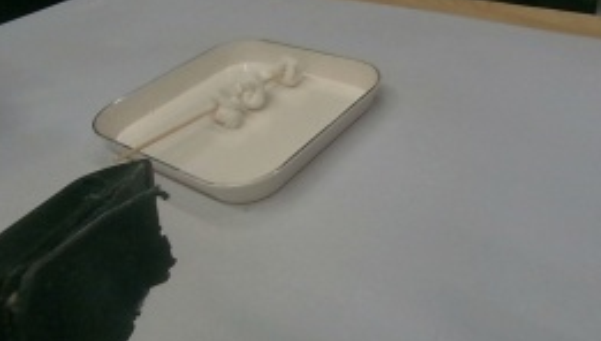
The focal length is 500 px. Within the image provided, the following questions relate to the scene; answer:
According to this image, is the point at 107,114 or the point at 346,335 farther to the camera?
the point at 107,114

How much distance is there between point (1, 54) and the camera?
0.505 meters

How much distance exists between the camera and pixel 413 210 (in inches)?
9.90

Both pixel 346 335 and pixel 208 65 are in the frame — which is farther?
pixel 208 65

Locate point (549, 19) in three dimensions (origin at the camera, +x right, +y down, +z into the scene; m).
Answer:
(0.234, -0.142, 0.442)

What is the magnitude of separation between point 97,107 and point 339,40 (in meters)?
0.200

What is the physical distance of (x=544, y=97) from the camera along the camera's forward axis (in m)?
0.313

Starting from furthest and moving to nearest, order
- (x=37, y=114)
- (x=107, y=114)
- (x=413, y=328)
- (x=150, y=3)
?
(x=150, y=3) → (x=37, y=114) → (x=107, y=114) → (x=413, y=328)

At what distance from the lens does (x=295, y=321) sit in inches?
8.31

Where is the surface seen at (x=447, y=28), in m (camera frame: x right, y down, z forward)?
(0.129, -0.123, 0.420)

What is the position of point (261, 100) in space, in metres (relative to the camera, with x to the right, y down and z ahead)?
(-0.026, -0.050, 0.358)

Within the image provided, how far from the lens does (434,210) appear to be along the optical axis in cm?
24.9

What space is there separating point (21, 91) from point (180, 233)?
253mm

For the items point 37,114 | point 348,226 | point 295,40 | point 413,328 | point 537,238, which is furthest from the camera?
point 295,40

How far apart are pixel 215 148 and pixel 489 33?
247mm

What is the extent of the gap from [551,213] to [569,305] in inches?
2.14

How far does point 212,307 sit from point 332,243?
0.061 metres

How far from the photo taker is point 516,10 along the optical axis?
0.471 metres

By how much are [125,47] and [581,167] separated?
39.9 cm

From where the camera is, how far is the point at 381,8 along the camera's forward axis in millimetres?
475

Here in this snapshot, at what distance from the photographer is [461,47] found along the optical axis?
388 mm

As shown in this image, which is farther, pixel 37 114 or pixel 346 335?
pixel 37 114

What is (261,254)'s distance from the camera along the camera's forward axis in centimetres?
24.5
